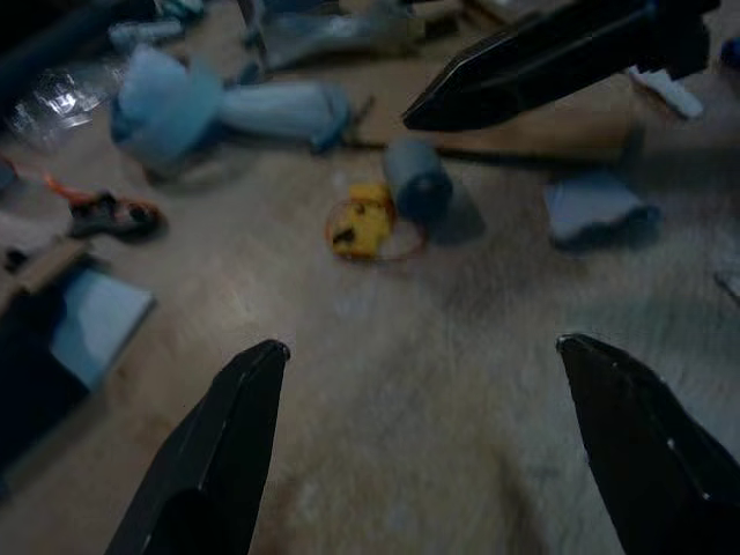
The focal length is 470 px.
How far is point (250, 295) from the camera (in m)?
0.237
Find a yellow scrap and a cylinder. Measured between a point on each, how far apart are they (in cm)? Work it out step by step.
Yellow scrap: at (364, 220), depth ≈ 24.1 cm
Cylinder: at (416, 192), depth ≈ 22.3 cm
Difference in the image plane ≈ 2.7 cm
Depth difference = 24.1 − 22.3 = 1.8 cm
Total distance = √(difference in the image plane² + depth difference²) = √(2.7² + 1.8²) = 3.2 cm
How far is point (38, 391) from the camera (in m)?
0.213
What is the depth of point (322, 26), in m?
0.318
